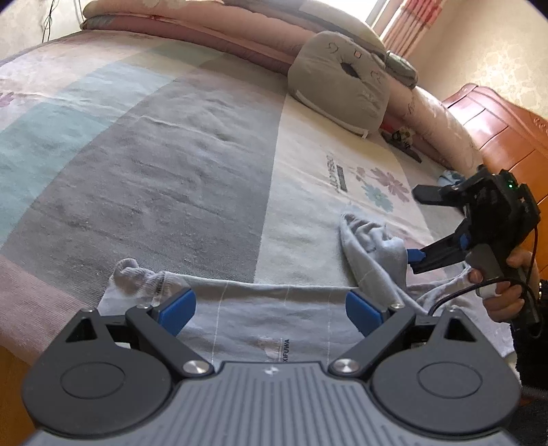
bedspread position in the image: (164, 164)
nearer item, the grey cushion at (338, 82) vs the spot at pixel (483, 211): spot at pixel (483, 211)
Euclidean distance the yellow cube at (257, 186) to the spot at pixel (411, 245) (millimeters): Not in the image.
closer to camera (the spot at pixel (214, 254) vs the spot at pixel (176, 291)): spot at pixel (176, 291)
